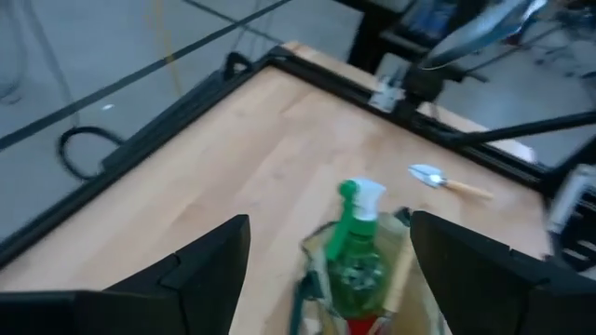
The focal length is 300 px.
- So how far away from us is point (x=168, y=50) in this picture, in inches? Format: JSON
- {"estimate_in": 90}
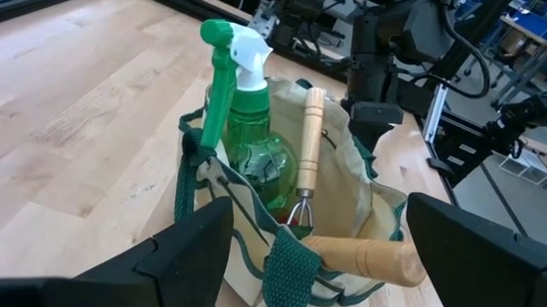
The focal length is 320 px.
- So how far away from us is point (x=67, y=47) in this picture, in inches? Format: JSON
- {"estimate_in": 18}
